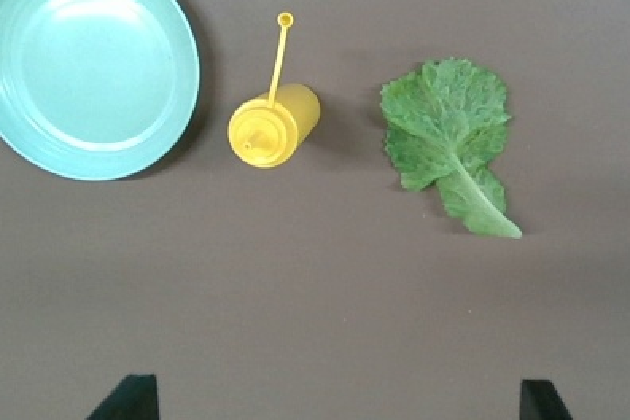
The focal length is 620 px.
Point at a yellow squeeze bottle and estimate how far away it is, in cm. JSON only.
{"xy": [274, 123], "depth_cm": 40.5}
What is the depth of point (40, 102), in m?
0.55
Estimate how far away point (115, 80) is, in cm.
54.4
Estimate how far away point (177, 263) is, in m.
0.59
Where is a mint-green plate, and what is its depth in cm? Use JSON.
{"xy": [83, 54], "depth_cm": 54.0}
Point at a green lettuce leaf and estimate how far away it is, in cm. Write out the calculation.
Position in the image: (447, 115)
Opposite edges: (440, 61), (455, 217)
Size in the image = √((455 − 440)² + (217 − 61)²) = 157 px
Physical size ≈ 13.8 cm
Distance from the camera = focal length × physical size / size in the image = 620 × 13.8 / 157 = 54.5 cm
